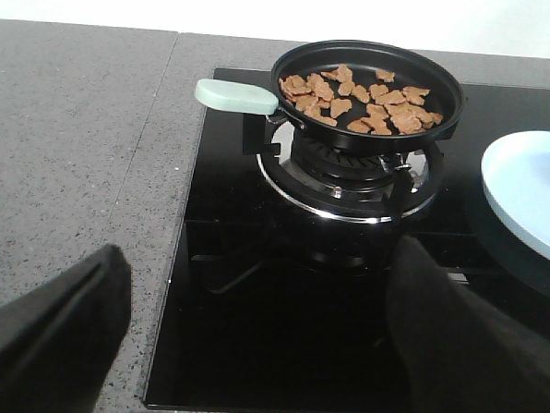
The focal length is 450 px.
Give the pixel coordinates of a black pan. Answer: x=368, y=137
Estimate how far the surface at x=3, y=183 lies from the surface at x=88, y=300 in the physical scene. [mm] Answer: 372
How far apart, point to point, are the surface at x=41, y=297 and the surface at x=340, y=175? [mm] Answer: 328
